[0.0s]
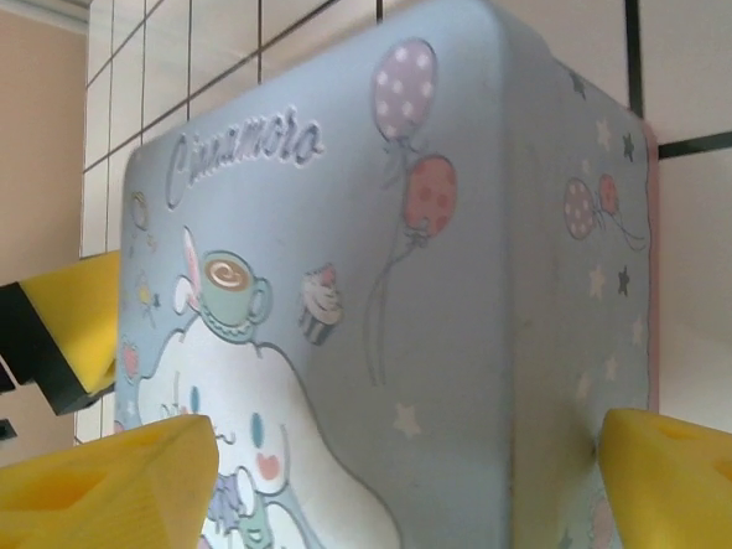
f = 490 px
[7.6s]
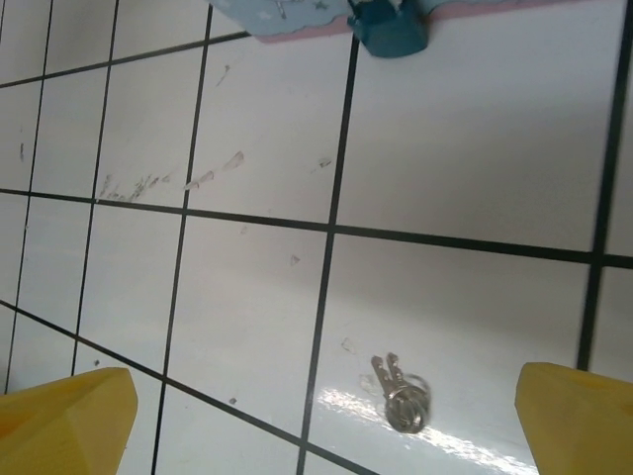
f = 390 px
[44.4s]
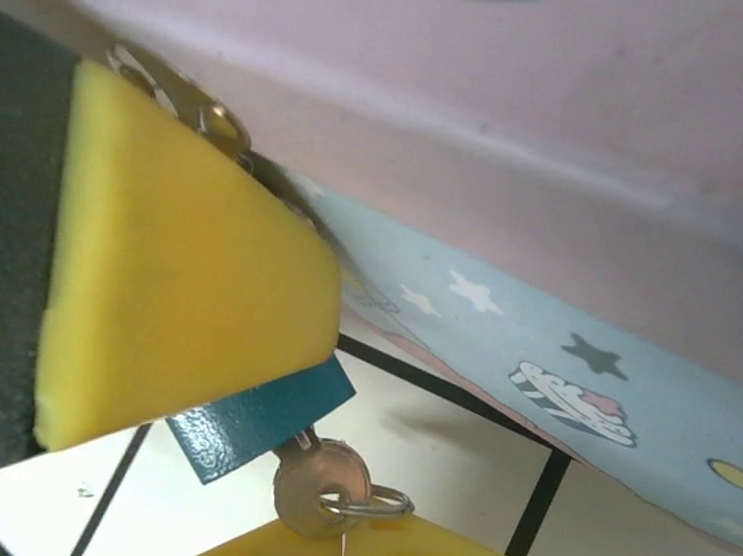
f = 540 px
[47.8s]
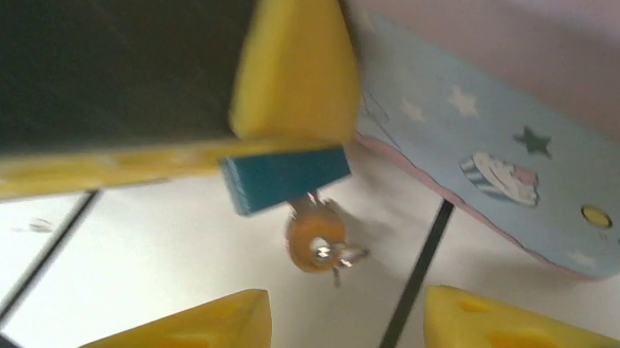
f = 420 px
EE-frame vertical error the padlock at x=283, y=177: Up by 1.3 inches
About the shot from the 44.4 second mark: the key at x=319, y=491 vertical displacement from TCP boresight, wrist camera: Up by 0.6 inches
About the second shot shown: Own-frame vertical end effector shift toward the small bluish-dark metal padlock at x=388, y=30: Up
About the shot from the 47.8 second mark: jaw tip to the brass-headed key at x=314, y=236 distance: 0.8 inches
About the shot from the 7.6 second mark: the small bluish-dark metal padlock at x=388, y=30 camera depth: 5.8 inches
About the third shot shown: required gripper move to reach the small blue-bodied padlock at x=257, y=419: Left by 0.5 inches, up by 1.1 inches, back by 0.2 inches
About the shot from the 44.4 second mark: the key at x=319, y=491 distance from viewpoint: 3.1 inches
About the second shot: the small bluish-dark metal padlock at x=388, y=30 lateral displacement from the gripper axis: Right by 1.0 inches
